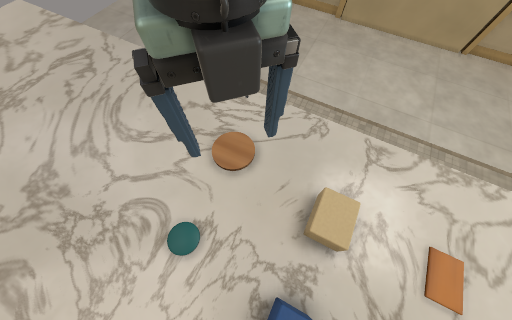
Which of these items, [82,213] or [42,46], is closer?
[82,213]

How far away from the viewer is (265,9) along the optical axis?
10.5 centimetres

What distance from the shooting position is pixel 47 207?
0.406m

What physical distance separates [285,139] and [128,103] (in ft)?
1.390

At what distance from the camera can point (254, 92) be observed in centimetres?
12.4

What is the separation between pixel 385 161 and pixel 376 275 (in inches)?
9.70

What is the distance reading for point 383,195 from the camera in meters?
0.433

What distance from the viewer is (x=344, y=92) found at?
1795mm

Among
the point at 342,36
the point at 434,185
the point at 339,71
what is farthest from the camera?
the point at 342,36

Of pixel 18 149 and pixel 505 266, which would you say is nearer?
pixel 505 266

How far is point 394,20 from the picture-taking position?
210.4 cm

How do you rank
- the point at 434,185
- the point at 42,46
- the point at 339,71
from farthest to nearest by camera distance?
the point at 339,71 > the point at 42,46 > the point at 434,185

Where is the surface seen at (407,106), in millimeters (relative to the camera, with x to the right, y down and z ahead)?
(1307, -461, 1736)

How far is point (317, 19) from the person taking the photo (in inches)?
90.80

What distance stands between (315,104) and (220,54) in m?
1.748

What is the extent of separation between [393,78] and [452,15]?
2.626 ft

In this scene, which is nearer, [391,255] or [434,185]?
[391,255]

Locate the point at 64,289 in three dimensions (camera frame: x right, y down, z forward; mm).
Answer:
(-328, 221, 344)

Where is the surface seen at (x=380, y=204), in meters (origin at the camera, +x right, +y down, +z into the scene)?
(0.262, 0.094, 0.424)

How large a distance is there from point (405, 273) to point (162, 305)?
431mm

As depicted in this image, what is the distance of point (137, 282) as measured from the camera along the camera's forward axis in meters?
0.351

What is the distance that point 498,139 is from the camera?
1.599 m

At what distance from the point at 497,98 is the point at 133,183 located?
2850mm
